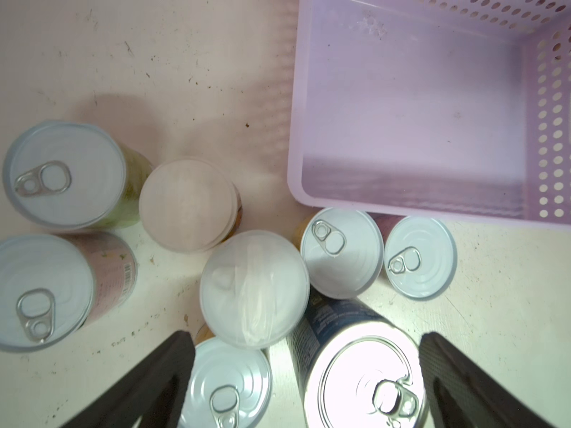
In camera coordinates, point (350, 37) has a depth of 274mm.
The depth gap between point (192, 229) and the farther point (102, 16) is 73mm.
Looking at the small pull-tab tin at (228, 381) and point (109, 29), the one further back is point (109, 29).
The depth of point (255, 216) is 254mm.
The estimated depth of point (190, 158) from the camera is 180mm.
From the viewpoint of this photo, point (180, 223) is 176mm away.
